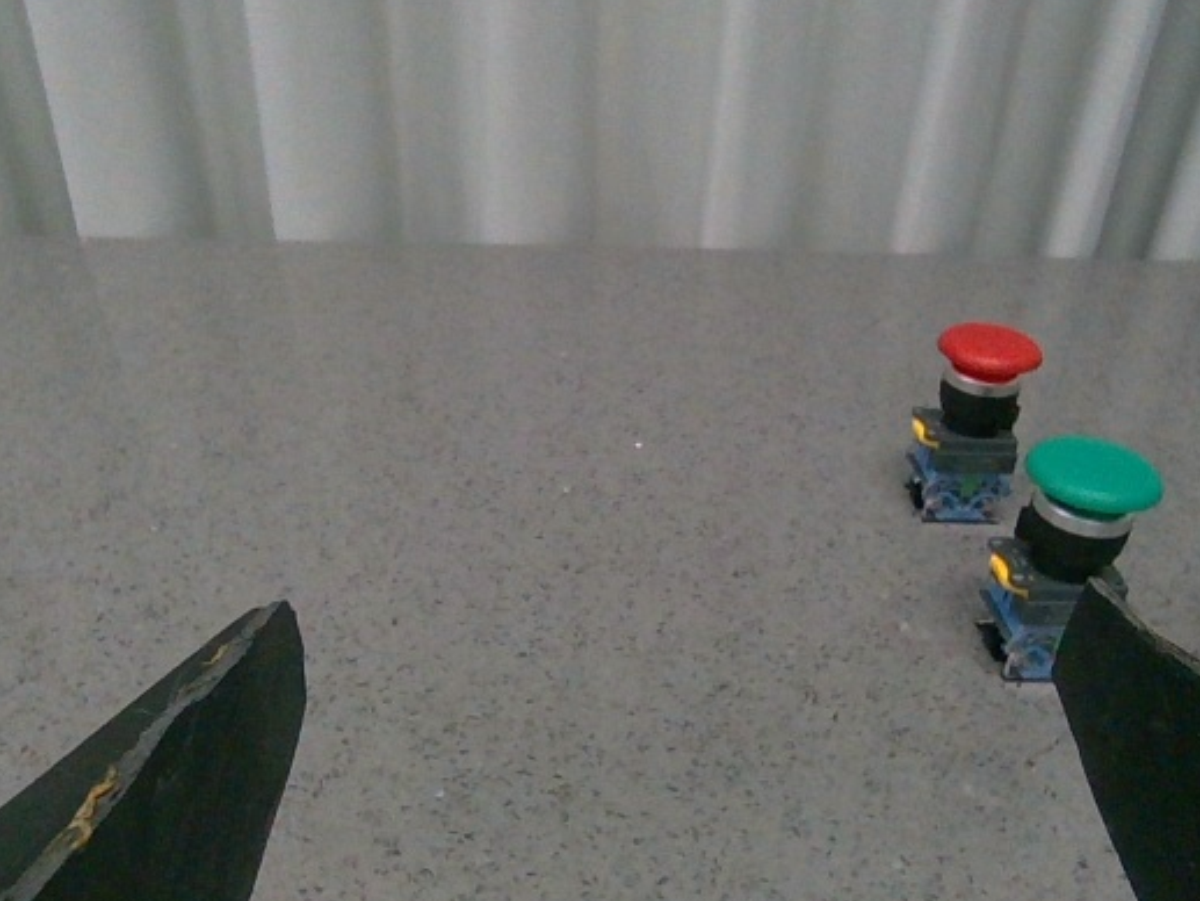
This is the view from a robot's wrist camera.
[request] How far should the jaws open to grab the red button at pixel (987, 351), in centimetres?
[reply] The true width of the red button at pixel (987, 351) is 3.6 cm.
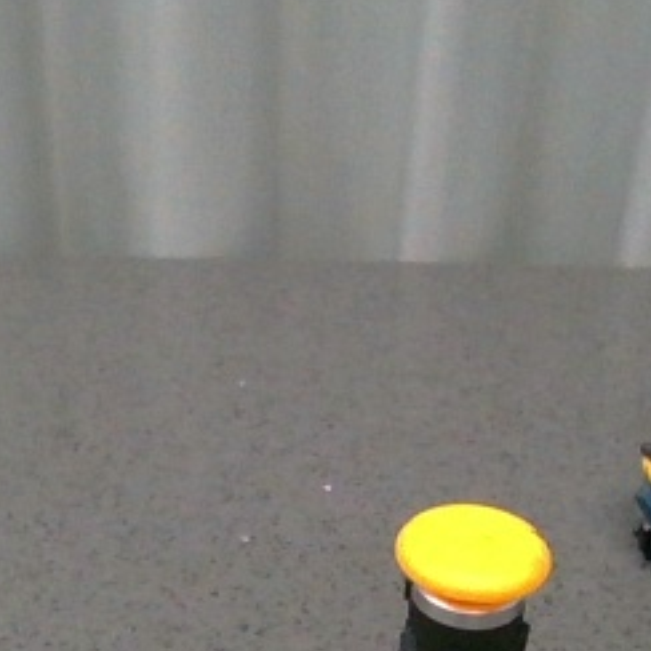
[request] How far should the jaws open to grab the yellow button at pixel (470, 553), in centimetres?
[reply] The true width of the yellow button at pixel (470, 553) is 3.8 cm.
